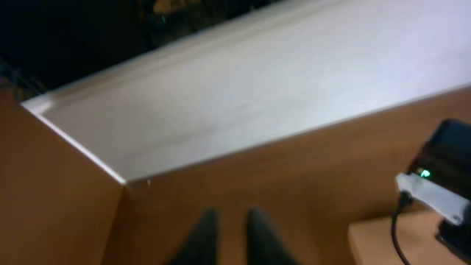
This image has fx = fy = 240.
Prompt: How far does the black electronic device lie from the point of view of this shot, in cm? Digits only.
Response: 24.9

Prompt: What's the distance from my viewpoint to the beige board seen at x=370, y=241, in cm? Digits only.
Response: 41.9

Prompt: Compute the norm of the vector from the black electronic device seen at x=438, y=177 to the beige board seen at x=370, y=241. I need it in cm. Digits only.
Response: 22.5

